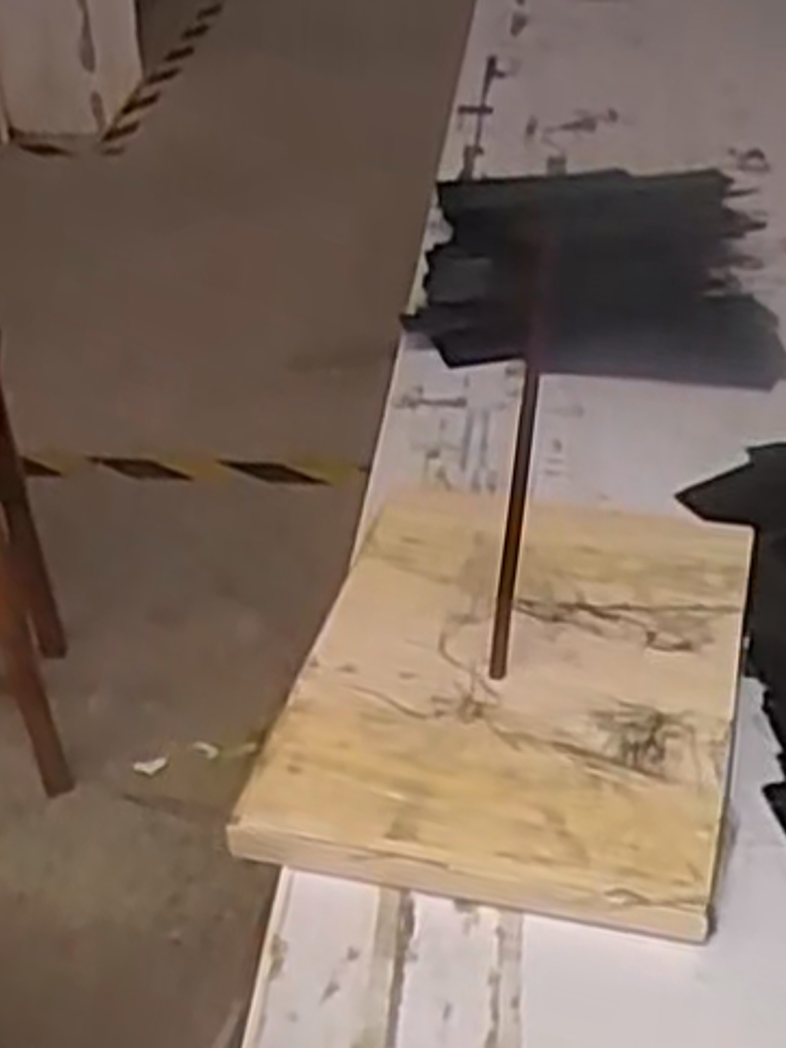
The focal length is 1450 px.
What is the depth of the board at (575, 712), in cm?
64.9
